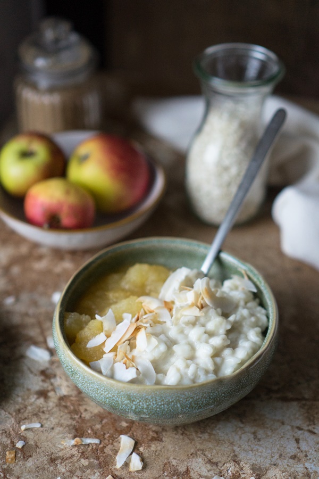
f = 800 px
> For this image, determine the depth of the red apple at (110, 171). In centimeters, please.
64.8 cm
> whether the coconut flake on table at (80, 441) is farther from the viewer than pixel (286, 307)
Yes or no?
No
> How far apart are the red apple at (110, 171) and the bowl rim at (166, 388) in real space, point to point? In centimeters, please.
24.2 cm
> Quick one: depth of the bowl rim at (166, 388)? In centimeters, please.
45.6 cm
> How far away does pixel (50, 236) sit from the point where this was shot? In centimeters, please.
61.3 cm
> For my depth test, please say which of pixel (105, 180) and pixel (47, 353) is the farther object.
Pixel (105, 180)
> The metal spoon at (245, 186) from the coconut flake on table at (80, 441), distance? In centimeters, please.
22.7 cm
